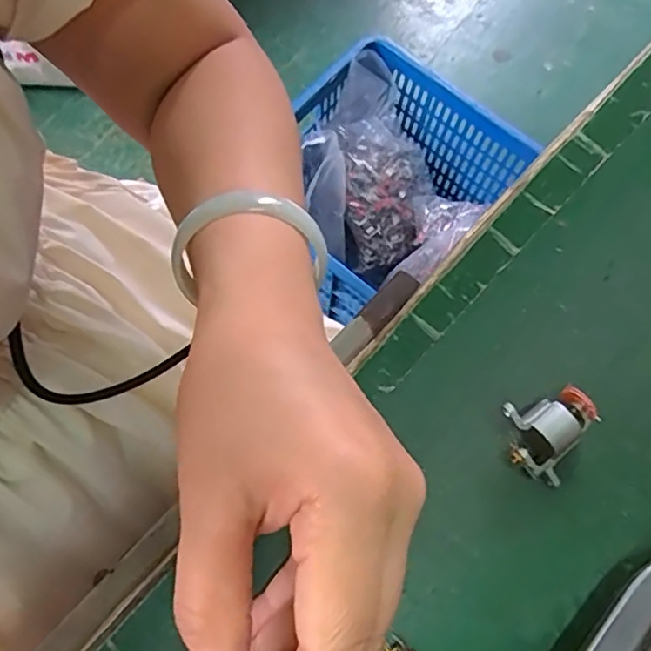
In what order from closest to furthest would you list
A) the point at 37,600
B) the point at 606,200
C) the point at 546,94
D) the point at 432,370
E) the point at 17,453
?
the point at 432,370 < the point at 606,200 < the point at 17,453 < the point at 37,600 < the point at 546,94

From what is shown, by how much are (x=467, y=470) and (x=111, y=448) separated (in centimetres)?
24.6

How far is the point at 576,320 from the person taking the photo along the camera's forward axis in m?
0.237

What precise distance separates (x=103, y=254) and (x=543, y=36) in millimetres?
1189

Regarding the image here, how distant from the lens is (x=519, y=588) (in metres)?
0.205

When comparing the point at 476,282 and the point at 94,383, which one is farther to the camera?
the point at 94,383

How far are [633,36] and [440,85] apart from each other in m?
0.659

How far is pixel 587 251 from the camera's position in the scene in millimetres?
245

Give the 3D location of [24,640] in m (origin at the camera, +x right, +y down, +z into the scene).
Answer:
(-0.192, 0.201, 0.390)

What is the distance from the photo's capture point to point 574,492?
217 mm

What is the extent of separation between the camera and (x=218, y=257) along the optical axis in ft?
0.668

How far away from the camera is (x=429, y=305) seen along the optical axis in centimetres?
23.4

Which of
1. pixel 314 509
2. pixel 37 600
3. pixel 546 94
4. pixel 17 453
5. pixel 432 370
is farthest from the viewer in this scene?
pixel 546 94

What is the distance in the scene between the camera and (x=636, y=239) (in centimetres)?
24.7

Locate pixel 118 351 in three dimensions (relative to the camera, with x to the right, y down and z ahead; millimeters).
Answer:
(-127, 16, 376)

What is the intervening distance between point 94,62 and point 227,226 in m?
0.133

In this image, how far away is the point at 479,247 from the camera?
0.244 meters

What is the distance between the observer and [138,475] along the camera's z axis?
1.339ft

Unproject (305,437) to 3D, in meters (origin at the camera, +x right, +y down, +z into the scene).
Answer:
(-0.005, 0.028, 0.155)

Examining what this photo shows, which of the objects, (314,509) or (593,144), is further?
(593,144)

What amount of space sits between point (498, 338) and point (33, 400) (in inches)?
9.90

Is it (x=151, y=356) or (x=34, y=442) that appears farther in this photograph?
(x=151, y=356)

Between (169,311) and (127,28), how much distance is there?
204 millimetres
